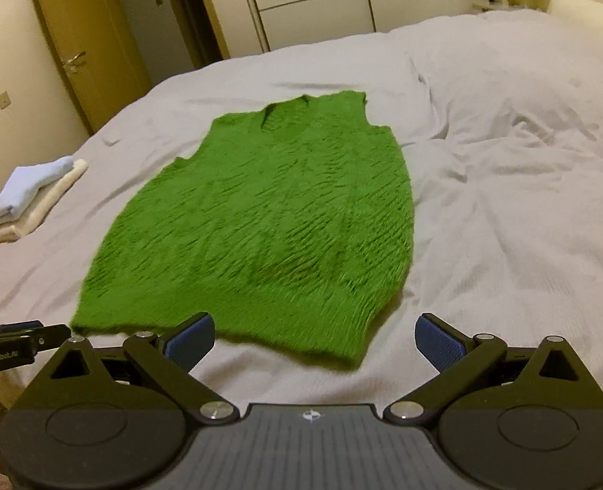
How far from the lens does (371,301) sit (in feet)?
0.837

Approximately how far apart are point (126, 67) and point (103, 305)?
96.62 inches

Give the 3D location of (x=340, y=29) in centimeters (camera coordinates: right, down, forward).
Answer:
(26.1, -151.1, 188.1)

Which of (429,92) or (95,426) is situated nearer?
(95,426)

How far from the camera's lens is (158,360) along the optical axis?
7.7 centimetres

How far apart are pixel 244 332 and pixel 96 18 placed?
250.8cm

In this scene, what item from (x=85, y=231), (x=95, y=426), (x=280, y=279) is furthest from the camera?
(x=85, y=231)

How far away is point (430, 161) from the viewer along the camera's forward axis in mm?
405

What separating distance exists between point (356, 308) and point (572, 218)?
0.870 feet

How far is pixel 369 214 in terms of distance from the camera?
325 mm

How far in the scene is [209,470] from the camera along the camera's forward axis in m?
0.041

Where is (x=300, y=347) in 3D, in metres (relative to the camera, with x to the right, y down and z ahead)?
(-0.001, 0.081, 0.244)

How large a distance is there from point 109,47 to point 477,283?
8.543 ft

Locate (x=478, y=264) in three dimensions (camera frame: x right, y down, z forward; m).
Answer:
(0.164, 0.018, 0.267)

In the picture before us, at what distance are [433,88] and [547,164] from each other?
31.6cm

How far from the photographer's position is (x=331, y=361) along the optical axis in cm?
23.9

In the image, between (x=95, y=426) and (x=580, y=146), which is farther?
(x=580, y=146)

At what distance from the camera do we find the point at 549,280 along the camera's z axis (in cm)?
22.2

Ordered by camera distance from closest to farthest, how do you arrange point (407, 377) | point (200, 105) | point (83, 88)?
point (407, 377) → point (200, 105) → point (83, 88)

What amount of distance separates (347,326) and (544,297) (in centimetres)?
17.4

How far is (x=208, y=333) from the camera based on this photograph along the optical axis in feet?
0.408

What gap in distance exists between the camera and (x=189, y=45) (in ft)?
8.727

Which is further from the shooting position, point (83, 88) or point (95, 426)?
point (83, 88)
